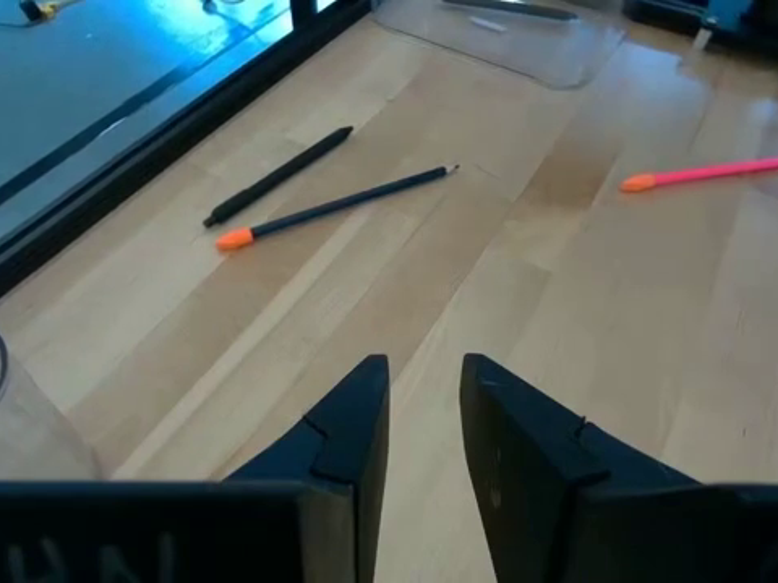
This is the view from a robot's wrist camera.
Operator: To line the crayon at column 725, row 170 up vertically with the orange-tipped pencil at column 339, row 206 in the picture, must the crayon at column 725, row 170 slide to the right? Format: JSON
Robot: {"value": "no"}
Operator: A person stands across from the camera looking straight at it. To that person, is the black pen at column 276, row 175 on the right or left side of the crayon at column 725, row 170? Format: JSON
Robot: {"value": "right"}
